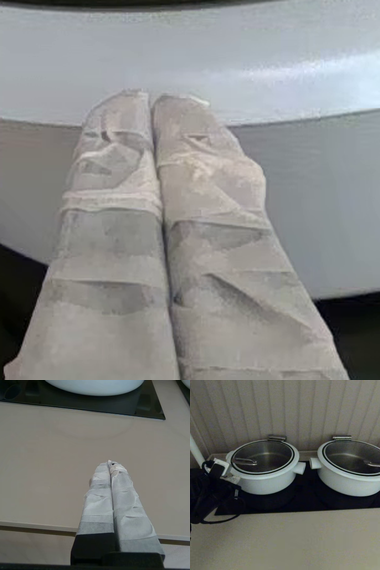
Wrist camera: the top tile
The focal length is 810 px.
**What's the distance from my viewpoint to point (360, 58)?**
About 13.4 cm.

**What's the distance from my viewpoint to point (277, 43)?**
About 13.7 cm.

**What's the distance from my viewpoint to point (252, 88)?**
About 13.8 cm.

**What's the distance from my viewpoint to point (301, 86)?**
About 13.7 cm.

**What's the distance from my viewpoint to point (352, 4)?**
About 13.7 cm.

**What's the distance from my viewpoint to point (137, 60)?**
About 14.1 cm.

